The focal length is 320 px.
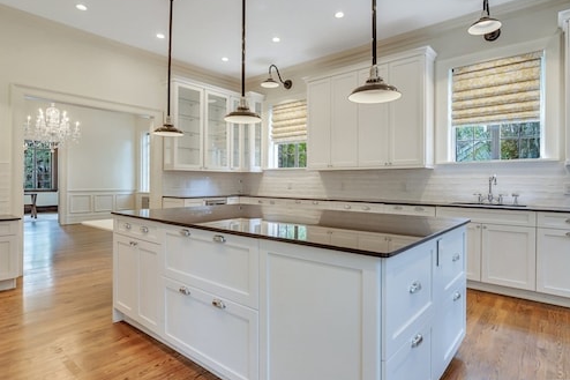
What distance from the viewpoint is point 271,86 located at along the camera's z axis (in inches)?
128

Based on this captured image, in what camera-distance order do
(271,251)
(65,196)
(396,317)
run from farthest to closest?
(65,196) → (271,251) → (396,317)

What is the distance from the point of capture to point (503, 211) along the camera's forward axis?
10.2 ft

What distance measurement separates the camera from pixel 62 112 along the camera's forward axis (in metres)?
7.70

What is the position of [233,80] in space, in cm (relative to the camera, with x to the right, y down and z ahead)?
(-97, -209, 614)

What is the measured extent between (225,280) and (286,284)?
44 cm

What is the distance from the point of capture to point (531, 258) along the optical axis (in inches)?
118

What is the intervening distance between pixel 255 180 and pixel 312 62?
2.38 m

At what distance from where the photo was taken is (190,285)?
6.54 feet

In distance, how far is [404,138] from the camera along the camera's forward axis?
4.00 metres

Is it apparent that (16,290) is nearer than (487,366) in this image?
No

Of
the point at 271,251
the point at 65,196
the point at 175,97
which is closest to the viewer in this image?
the point at 271,251

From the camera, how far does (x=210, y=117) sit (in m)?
5.46

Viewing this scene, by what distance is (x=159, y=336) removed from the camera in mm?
2290

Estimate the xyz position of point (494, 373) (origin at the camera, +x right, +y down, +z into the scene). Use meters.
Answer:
(1.27, 1.11, 1.93)

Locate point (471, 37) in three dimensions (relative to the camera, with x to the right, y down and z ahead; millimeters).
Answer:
(2221, -1815, 3729)

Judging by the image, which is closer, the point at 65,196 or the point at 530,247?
the point at 530,247

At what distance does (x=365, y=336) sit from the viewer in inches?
49.7

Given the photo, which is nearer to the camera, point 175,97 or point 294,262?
point 294,262

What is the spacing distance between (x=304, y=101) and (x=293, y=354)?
4.57 meters

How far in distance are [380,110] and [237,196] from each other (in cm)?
299

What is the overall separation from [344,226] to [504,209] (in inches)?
87.6

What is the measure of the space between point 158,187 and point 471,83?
460cm
